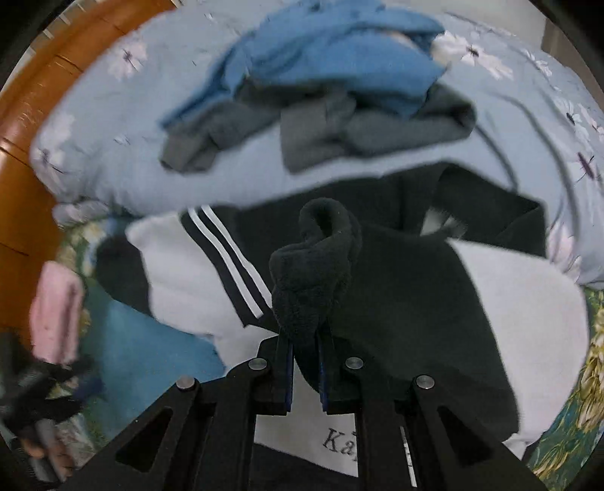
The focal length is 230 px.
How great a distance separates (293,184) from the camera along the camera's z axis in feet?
0.676

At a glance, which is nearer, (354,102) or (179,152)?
(354,102)

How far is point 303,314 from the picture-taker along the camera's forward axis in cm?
9.1

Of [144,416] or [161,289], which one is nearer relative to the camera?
[144,416]

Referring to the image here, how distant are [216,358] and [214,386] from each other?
0.179 metres

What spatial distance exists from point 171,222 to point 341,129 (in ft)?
0.635

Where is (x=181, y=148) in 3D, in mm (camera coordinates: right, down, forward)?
(-146, -138, 237)

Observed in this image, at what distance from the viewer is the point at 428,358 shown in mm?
138

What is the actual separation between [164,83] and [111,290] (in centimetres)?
48.6

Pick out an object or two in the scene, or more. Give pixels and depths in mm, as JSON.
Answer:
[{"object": "pale blue quilt", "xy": [113, 151], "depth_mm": 279}, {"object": "black-and-white jacket", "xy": [396, 302], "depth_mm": 155}]

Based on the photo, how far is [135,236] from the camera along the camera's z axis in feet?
0.769

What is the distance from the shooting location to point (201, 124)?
232 mm

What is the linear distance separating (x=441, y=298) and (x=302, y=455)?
7.19 inches

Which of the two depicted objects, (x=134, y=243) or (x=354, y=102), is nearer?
(x=354, y=102)

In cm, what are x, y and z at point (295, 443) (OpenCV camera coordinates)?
(-0.4, 16.5, 16.2)

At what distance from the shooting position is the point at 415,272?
15.9 centimetres

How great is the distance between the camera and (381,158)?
18.1 cm

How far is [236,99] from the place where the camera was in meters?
0.233
